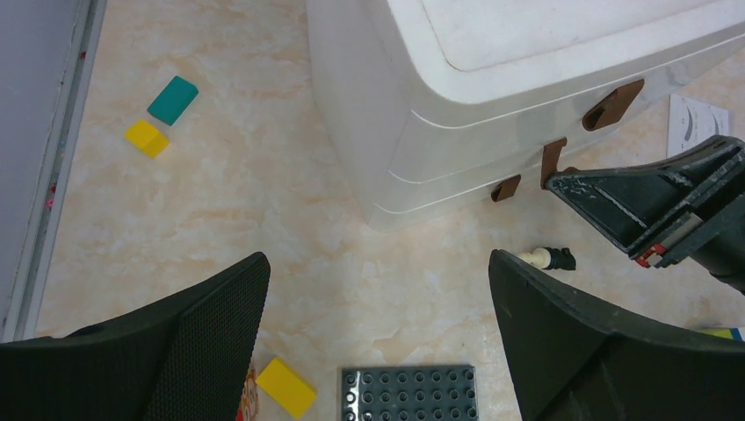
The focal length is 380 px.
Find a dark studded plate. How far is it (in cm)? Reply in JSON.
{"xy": [408, 393], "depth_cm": 34.9}
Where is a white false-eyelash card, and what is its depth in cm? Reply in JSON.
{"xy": [694, 123], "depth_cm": 48.3}
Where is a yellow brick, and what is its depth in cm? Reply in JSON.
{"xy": [285, 386], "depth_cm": 32.4}
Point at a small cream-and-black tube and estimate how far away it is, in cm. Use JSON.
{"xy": [548, 256], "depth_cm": 38.8}
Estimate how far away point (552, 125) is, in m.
0.230
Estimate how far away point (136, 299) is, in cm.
35.2
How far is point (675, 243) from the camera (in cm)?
26.1
